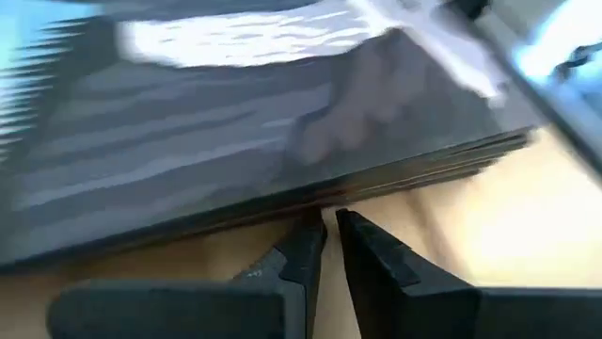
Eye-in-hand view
Q: Is point (208, 314) more remote from the camera than point (359, 296)? Yes or no?
A: no
Q: Which one is closer up, point (420, 311) or point (376, 298)?
A: Point (420, 311).
Q: I'd like the distance from the camera to point (401, 303).
A: Its depth is about 57 mm.
Q: How far off is point (419, 305) from whoever took this picture?
A: 50 mm, roughly.
